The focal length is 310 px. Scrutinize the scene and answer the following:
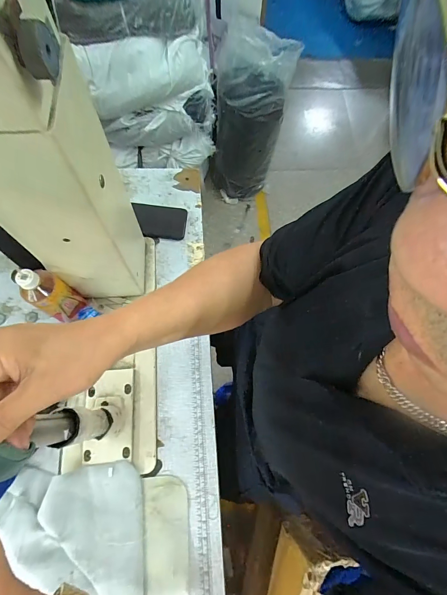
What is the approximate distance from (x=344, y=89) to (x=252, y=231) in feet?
3.192

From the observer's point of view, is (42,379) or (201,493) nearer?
(42,379)

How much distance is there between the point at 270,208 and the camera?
5.284ft

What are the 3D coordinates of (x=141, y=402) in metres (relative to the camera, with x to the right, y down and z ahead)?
(-0.164, 0.210, 0.624)

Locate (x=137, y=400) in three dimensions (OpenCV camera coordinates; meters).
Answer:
(-0.172, 0.206, 0.622)

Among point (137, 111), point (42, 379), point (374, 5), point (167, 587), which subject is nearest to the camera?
point (42, 379)

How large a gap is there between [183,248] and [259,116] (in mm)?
675

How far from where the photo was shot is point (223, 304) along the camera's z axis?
347mm

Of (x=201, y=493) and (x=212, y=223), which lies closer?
(x=201, y=493)

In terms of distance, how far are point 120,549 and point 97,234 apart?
530 mm

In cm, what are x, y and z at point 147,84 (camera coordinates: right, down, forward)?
(-23.3, -65.5, 95.6)

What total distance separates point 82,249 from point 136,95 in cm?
77.4

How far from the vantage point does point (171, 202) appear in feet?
2.546

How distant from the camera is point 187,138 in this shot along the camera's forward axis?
1.189 m

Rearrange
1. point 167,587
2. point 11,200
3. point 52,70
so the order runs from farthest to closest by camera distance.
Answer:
point 167,587 > point 11,200 > point 52,70

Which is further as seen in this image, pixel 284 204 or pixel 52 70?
pixel 284 204

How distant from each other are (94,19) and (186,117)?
36.0 cm

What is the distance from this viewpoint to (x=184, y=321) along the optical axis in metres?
0.323

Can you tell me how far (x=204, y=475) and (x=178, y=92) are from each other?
108.8cm

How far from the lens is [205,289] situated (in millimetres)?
331

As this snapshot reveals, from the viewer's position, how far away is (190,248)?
0.748 metres

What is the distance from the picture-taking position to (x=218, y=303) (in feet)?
1.120

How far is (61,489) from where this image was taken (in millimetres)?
548
